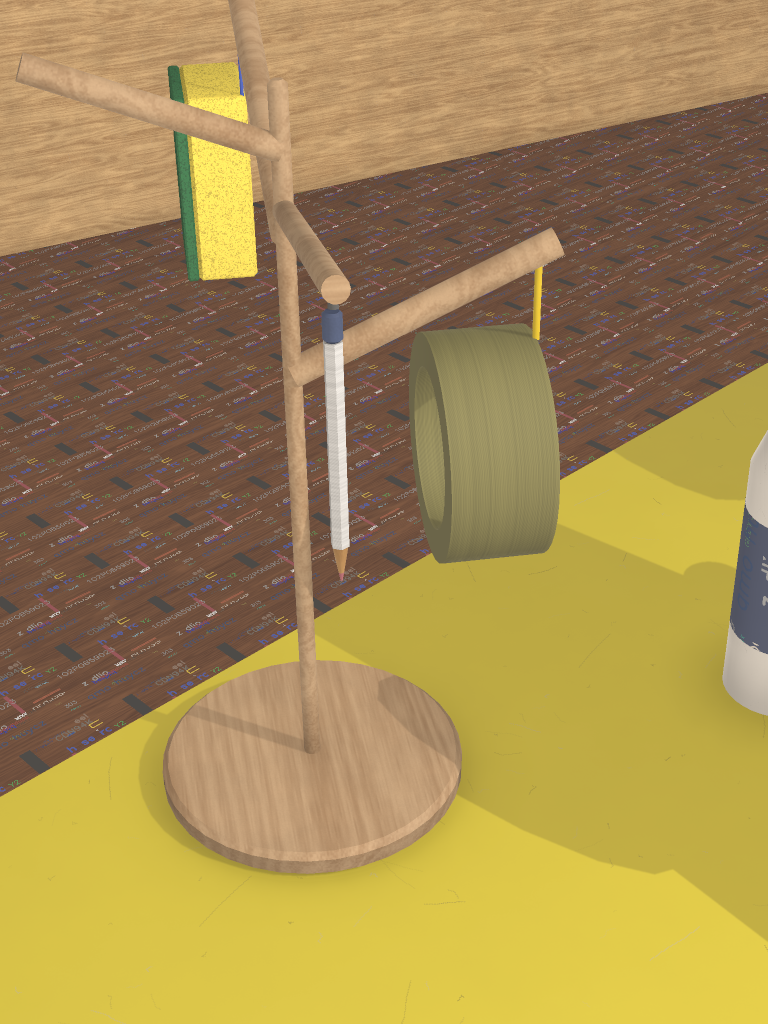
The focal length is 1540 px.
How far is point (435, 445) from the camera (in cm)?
74.9
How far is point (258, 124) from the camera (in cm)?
67.0
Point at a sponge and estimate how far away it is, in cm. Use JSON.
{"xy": [214, 178], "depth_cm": 80.1}
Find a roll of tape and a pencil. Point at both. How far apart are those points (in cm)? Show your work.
Roll of tape: at (484, 442), depth ≈ 65.9 cm
Pencil: at (336, 434), depth ≈ 52.5 cm
Offset across the image ≈ 5.9 cm
Depth offset = 65.9 − 52.5 = 13.4 cm
Distance = √(offset across the image² + depth offset²) = √(5.9² + 13.4²) = 14.6 cm
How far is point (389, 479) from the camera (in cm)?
262.4
